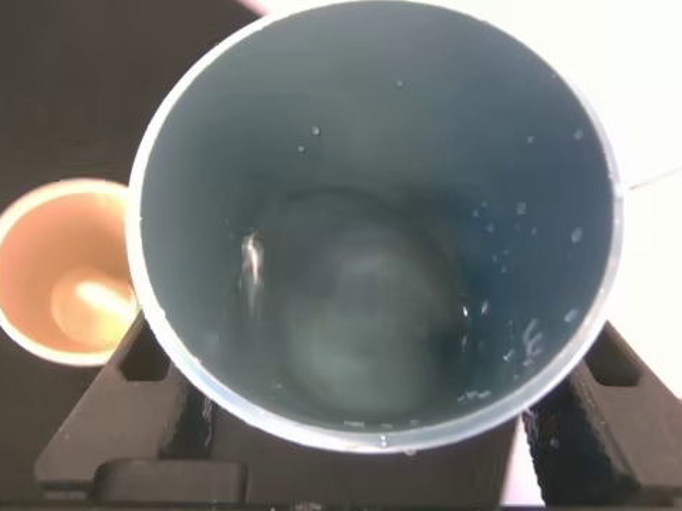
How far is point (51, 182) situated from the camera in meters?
0.286

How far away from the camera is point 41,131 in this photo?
290mm

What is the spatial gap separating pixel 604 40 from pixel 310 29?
0.406 meters

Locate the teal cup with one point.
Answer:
(374, 213)

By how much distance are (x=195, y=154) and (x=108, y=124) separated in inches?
10.20

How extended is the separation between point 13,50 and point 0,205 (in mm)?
106

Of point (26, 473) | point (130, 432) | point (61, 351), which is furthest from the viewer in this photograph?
point (26, 473)

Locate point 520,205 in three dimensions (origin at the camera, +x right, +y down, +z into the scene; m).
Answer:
(0.043, -0.012, 0.111)

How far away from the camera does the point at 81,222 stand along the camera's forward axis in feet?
0.744

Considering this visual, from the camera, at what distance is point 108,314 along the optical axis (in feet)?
0.915

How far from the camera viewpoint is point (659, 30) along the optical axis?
0.388 m

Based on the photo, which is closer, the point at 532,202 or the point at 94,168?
the point at 532,202

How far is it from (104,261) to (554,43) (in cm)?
40.4

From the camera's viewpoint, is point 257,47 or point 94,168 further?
point 94,168

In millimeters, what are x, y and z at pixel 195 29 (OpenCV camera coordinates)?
(-114, -177, 357)

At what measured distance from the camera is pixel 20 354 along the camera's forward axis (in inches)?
10.08

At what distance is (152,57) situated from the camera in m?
0.336

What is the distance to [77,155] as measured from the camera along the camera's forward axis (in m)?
0.297
